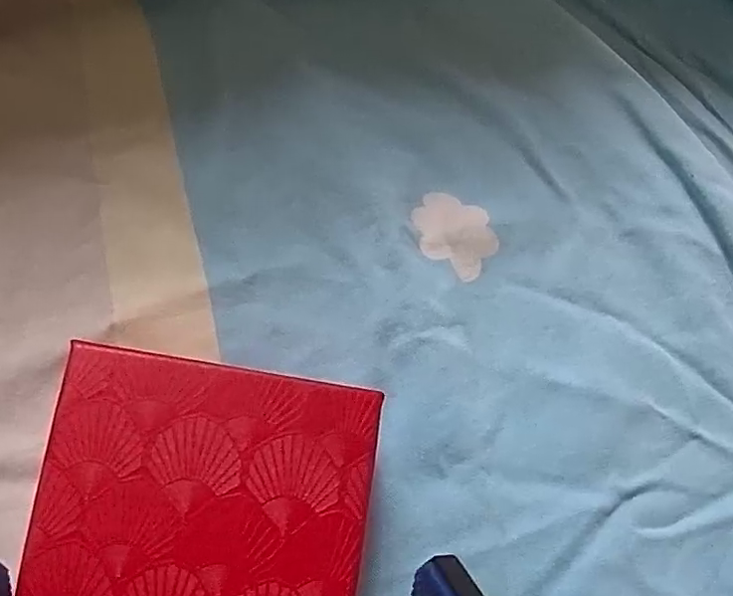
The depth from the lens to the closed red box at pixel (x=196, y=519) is 10.6 cm.
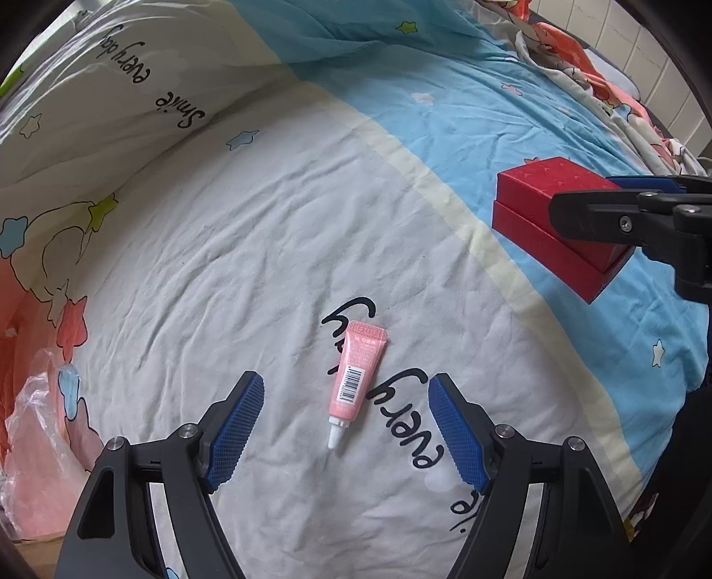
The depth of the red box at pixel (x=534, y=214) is 9.7 cm.
